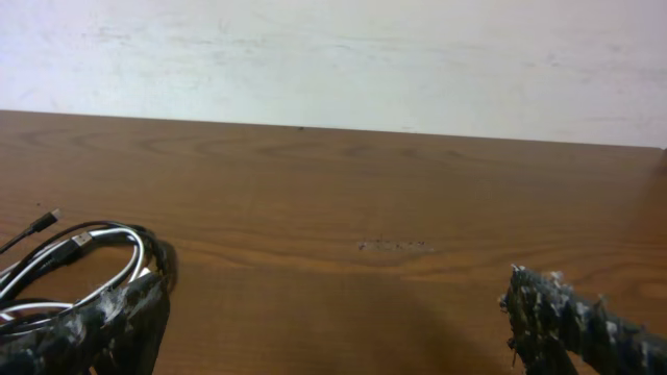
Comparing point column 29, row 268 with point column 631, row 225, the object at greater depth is point column 631, row 225.
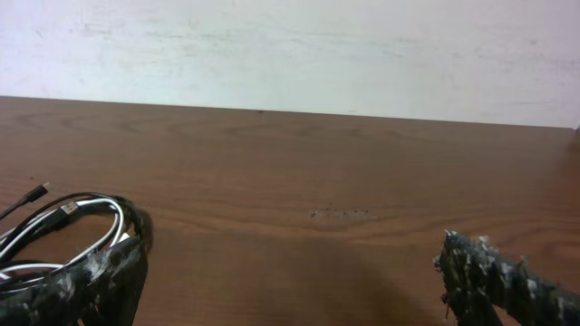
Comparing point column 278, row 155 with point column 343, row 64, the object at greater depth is point column 343, row 64.
